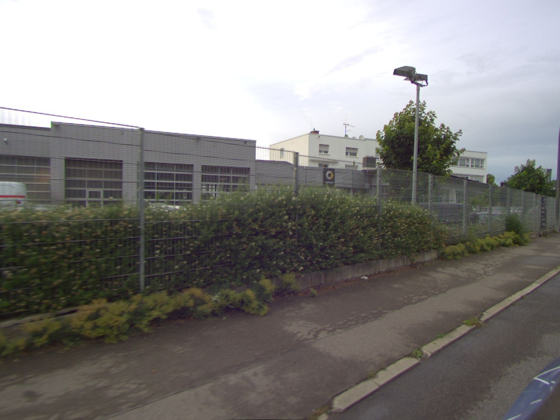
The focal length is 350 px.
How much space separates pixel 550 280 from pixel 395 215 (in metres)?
3.36

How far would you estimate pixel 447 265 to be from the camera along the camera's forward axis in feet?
26.5

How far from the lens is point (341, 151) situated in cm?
4928

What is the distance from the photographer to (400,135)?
42.0 ft

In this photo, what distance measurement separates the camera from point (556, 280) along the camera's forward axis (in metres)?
7.43

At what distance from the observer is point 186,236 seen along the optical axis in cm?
433

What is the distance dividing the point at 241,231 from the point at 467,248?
777cm

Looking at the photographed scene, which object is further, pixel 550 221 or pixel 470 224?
pixel 550 221

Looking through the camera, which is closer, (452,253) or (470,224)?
(452,253)

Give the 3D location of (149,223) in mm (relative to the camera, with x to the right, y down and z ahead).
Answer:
(-1559, 160, 4089)

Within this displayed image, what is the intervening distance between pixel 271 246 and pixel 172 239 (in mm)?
1464

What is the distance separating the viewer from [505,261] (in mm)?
9251

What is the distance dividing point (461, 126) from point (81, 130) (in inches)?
917

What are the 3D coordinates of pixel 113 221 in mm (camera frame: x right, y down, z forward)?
(-1840, 124, 3768)

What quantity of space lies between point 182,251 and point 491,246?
10441 mm

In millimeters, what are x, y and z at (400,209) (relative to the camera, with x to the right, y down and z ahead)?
(2708, -21, 7918)

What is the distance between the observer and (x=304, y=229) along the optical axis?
561 cm

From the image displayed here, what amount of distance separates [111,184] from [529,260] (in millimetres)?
24823

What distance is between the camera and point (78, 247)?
346cm

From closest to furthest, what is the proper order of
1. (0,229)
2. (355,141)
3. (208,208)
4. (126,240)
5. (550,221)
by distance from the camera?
(0,229)
(126,240)
(208,208)
(550,221)
(355,141)

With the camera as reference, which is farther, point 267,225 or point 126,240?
point 267,225

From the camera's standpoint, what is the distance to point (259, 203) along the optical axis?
502 centimetres

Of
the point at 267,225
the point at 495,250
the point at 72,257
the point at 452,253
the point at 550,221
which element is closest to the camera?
the point at 72,257
